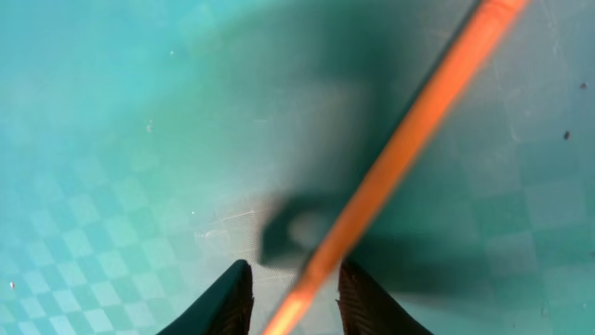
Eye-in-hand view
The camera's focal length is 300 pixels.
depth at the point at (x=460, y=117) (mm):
78
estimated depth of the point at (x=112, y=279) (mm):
127
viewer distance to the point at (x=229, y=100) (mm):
92
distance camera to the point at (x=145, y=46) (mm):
94
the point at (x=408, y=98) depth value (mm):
80
